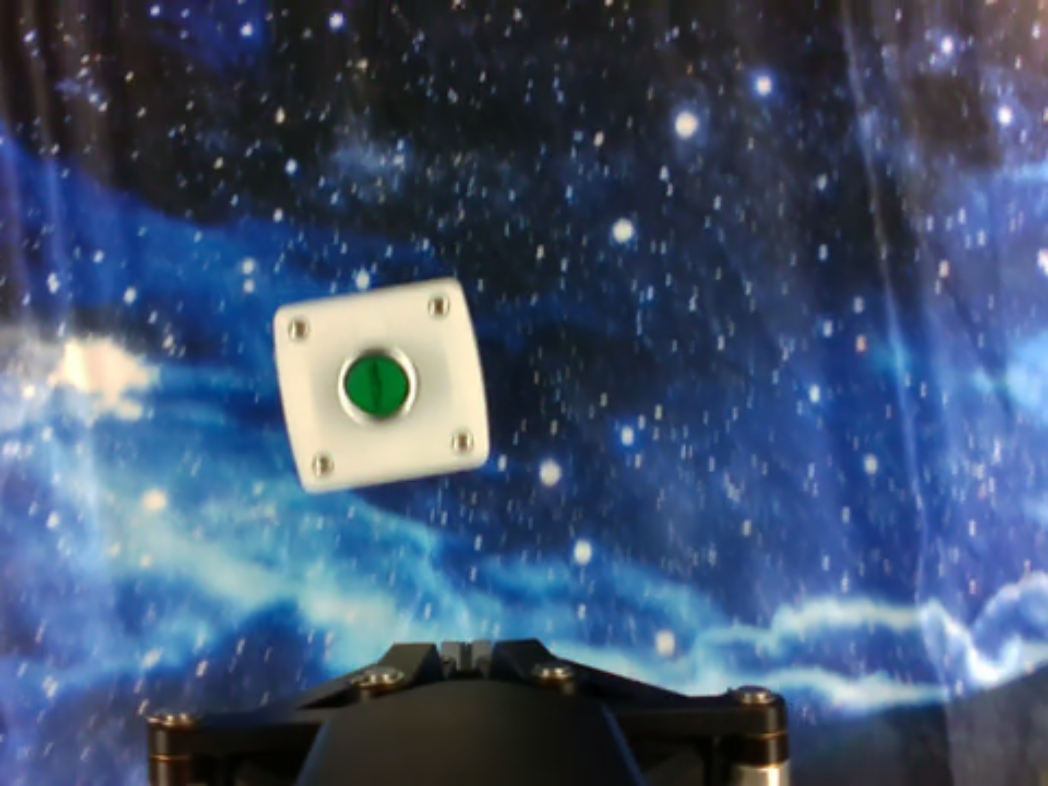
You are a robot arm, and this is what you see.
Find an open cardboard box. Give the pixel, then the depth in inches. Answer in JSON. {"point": null, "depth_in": null}
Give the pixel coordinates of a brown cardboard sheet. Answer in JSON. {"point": null}
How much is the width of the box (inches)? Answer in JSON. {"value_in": 3.0}
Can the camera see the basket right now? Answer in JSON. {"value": false}
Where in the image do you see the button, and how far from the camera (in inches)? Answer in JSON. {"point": [374, 383], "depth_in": 14.3}
